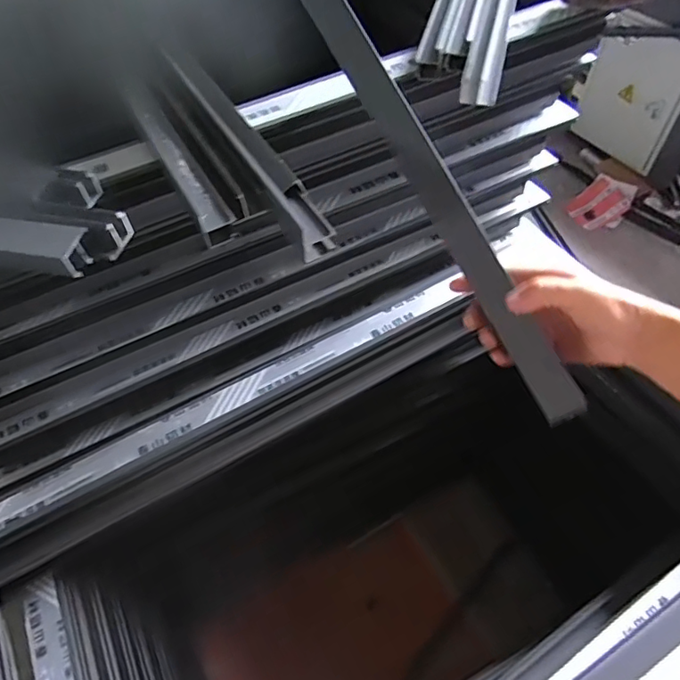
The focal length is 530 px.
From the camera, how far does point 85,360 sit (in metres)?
0.64

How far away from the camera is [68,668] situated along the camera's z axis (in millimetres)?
649

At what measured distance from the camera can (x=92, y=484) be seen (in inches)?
24.78

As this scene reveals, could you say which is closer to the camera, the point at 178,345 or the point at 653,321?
the point at 653,321

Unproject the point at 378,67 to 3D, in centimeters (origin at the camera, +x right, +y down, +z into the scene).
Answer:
(3.3, -23.8, 45.8)

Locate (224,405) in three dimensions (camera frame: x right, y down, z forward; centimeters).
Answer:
(-15.1, 8.4, 68.3)

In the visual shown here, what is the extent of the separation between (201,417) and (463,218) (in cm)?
41.1

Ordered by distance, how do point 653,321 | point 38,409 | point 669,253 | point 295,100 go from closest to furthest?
1. point 653,321
2. point 295,100
3. point 38,409
4. point 669,253

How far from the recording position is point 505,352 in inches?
18.21

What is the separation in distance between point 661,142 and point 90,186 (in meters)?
2.26

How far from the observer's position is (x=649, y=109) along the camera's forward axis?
2021mm

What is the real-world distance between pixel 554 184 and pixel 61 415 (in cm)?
200.3

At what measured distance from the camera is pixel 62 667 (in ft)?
2.12

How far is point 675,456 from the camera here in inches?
28.73

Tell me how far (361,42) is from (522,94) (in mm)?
355

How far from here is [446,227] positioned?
0.46 m

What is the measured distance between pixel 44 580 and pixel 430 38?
822mm

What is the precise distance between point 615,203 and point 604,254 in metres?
0.20

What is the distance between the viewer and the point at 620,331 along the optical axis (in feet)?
1.42

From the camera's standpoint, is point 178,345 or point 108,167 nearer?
point 108,167

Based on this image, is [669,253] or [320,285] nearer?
[320,285]

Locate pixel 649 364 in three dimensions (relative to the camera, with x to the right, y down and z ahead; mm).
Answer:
(248, 20, 437)

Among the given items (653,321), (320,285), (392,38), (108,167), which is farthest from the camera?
(392,38)
